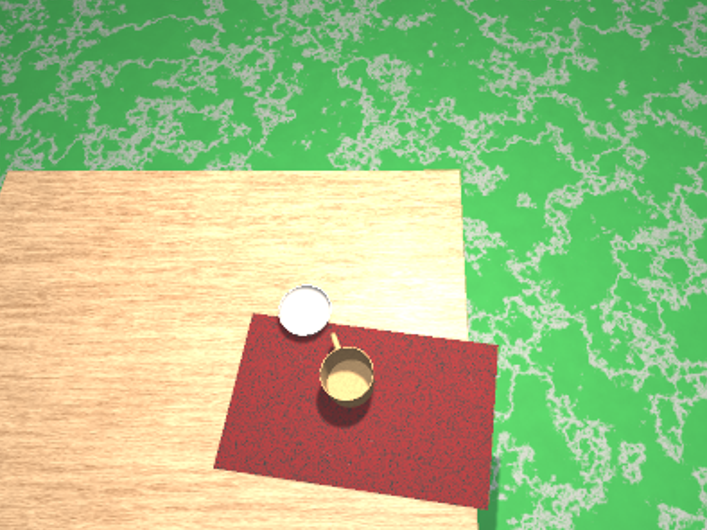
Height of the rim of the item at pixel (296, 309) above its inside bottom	2.9 cm
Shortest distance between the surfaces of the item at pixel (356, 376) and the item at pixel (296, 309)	3.0 cm
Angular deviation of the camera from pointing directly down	24°
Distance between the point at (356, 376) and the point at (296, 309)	18.0 cm
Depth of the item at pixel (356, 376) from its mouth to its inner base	8.3 cm
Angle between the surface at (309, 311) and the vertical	89°
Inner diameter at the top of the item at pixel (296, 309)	10.0 cm
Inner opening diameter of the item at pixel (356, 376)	9.2 cm
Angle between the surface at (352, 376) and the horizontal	0°
